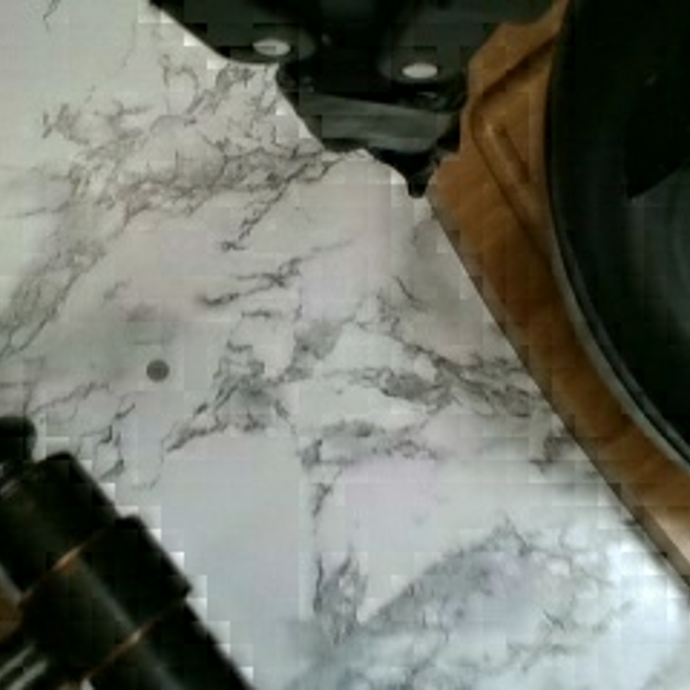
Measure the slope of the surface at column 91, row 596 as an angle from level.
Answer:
roughly 6°
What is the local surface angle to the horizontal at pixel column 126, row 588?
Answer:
roughly 27°
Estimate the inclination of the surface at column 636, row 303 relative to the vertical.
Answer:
roughly 45°
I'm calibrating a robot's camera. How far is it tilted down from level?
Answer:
roughly 81°
